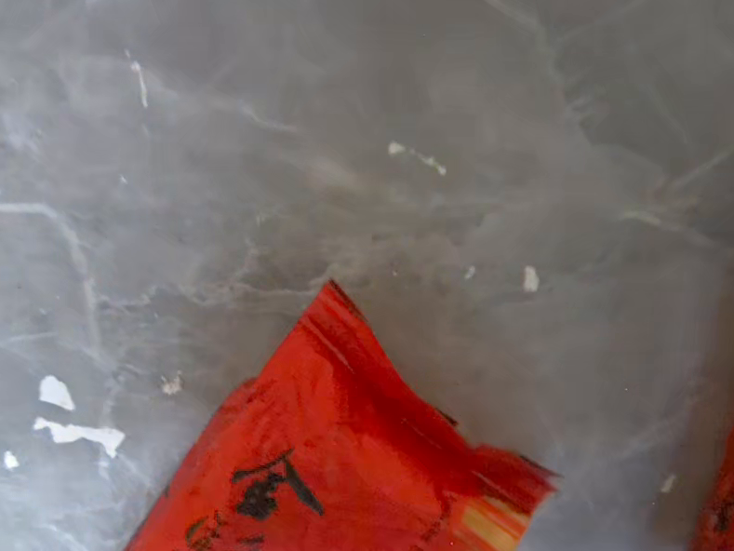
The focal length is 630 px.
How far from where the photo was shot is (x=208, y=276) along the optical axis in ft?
0.443

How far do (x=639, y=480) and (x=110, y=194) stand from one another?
0.402 ft

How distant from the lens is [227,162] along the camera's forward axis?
134 millimetres

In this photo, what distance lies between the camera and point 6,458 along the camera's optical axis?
14.0 centimetres

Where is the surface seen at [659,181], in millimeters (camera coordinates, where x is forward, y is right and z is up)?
(128, 51, 15)

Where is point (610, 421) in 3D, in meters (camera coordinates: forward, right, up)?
(0.130, 0.046, -0.027)

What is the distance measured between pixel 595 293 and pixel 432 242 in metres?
0.032

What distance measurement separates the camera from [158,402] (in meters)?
0.137

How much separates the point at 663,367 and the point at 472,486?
43mm

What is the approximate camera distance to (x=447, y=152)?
13.0 cm

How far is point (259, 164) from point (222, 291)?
26mm

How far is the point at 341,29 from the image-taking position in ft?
0.431

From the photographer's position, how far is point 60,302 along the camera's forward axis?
0.453ft

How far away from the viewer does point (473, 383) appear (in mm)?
131

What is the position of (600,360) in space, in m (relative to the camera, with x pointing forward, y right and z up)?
(0.129, 0.043, -0.016)

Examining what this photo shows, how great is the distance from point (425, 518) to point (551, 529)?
0.034 meters

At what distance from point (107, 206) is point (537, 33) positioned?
0.304 feet

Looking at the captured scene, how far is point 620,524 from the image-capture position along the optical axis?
0.426 feet
